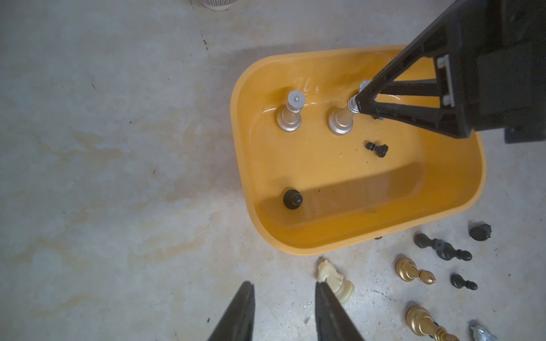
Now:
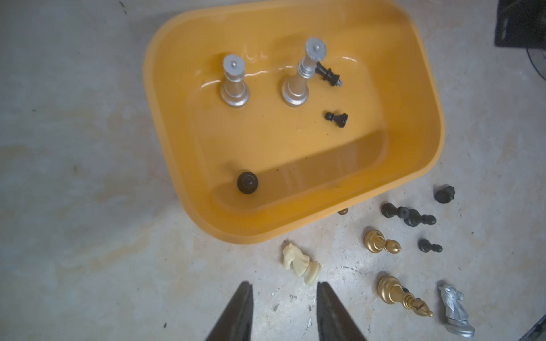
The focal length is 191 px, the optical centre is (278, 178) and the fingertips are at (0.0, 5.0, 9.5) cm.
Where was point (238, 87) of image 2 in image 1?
[294, 115]
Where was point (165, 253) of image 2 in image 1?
[215, 254]
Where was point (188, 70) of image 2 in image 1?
[255, 99]
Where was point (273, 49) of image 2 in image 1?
[326, 85]
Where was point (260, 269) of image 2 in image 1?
[295, 281]
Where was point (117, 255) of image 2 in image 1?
[177, 250]
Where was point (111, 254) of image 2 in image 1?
[173, 248]
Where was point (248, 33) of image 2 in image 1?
[310, 73]
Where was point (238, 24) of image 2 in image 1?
[304, 67]
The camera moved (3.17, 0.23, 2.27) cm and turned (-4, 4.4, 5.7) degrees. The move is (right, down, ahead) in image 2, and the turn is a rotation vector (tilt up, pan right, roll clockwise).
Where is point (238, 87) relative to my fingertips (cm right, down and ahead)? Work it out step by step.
Match in image 1: (294, 115)
Lens distortion: small
With the camera's turn undone = (294, 115) rotated by (4, -4.4, -5.7) degrees = (272, 99)
Parallax in x = 272 - 238 = 34 px
Pixels from centre = 272 - 278 = -6 px
Depth = (focal length * move right - pixels from centre * move ahead) / parallax = (191 * 3.17 - (-6) * 2.27) / 34 = (605.47 - (-13.62)) / 34 = 619.09 / 34 = 18.2 cm
Right of the camera ≈ -3.8 cm
Down from the camera ≈ -8.1 cm
Offset = (right, down, depth) - fingertips = (-3.8, -8.1, 18.2) - (0.0, 5.0, 9.5) = (-3.8, -13.1, 8.7) cm
Would closing now pinch that exact spot? no
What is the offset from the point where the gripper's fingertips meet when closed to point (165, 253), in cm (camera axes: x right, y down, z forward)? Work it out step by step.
Match in image 1: (215, 254)
Lens distortion: small
With the camera's turn undone = (215, 254) rotated by (4, -4.4, -5.7) degrees = (208, 247)
Parallax in x = 208 - 165 = 43 px
Pixels from centre = 208 - 278 = -70 px
Depth = (focal length * move right - pixels from centre * move ahead) / parallax = (191 * 3.17 - (-70) * 2.27) / 43 = (605.47 - (-158.9)) / 43 = 764.37 / 43 = 17.8 cm
Right of the camera ≈ -10.6 cm
Down from the camera ≈ 6.6 cm
Offset = (right, down, depth) - fingertips = (-10.6, 6.6, 17.8) - (0.0, 5.0, 9.5) = (-10.6, 1.6, 8.3) cm
Would closing now pinch that exact spot? no
